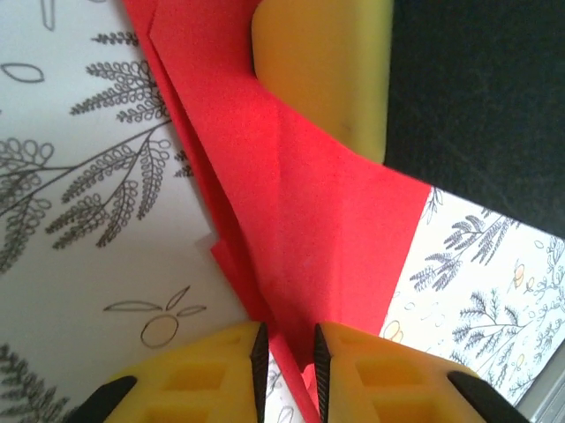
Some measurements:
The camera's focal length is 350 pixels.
Sideways distance, fingertips to the bright red creased paper sheet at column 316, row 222?
0.6 centimetres right.
Please report the distance between the lens and the bright red creased paper sheet.
1: 2.4 centimetres
2: 1.2 centimetres
3: 9.1 centimetres
4: 4.7 centimetres
3
My camera shows the bright red creased paper sheet; should I move up or down in this frame to point straight at it?
1: down
2: up
2
